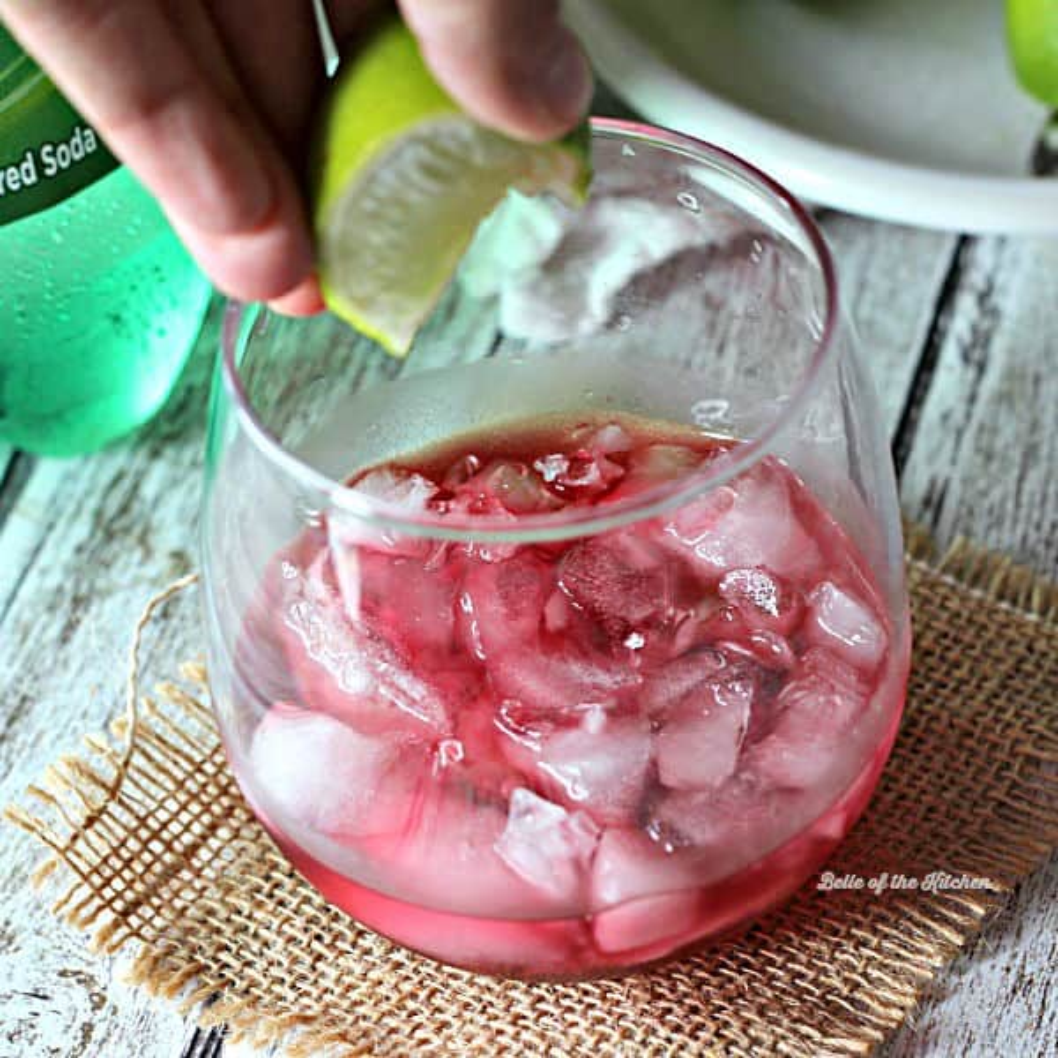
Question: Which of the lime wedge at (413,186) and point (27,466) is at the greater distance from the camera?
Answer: point (27,466)

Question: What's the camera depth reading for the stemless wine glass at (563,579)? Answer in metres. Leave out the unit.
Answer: 0.335

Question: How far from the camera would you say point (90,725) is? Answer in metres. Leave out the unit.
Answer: 0.409

